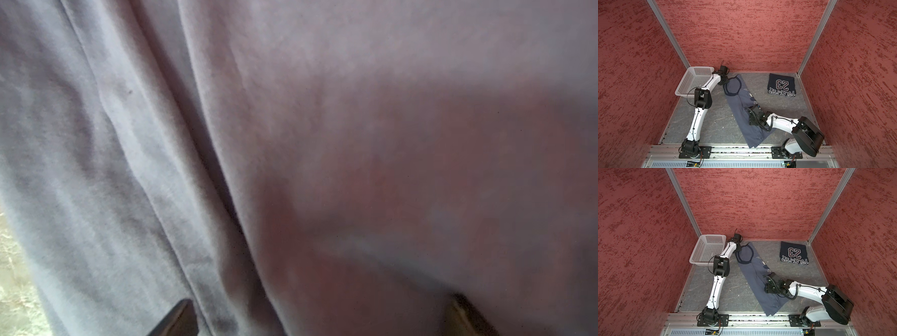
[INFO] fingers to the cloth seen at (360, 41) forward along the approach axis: 2.7 cm
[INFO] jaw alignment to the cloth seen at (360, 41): 1.1 cm to the right and 6.7 cm up
